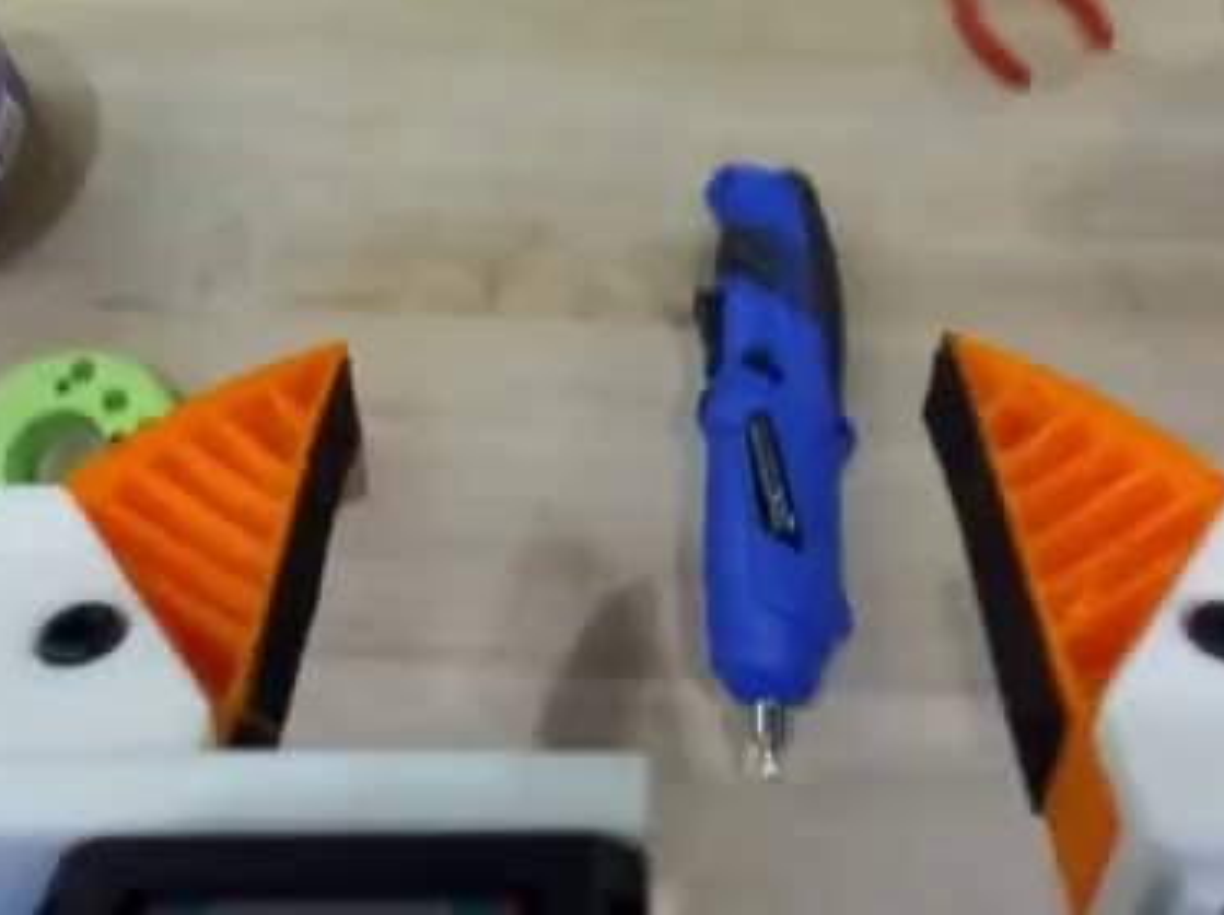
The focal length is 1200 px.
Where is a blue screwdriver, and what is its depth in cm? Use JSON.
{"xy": [776, 424], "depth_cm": 41.4}
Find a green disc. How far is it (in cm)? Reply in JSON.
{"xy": [67, 405], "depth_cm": 44.9}
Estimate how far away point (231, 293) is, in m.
0.488
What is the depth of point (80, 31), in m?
0.548
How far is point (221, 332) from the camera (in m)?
0.481
